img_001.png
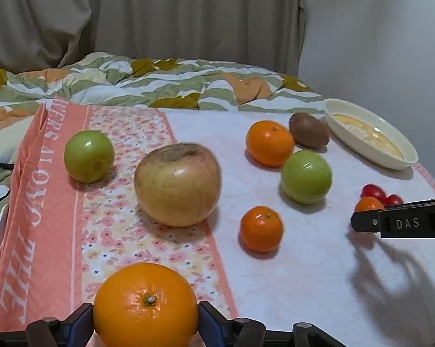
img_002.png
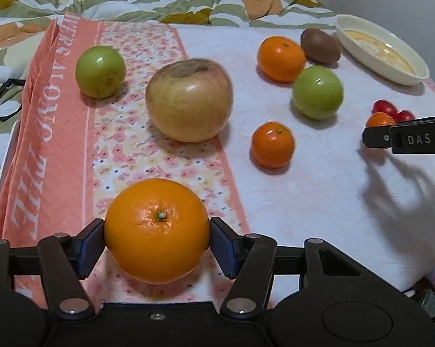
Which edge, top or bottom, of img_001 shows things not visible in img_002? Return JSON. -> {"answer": "top"}
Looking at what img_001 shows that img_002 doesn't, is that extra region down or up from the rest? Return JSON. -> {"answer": "up"}
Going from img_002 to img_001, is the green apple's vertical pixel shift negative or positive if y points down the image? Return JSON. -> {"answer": "positive"}
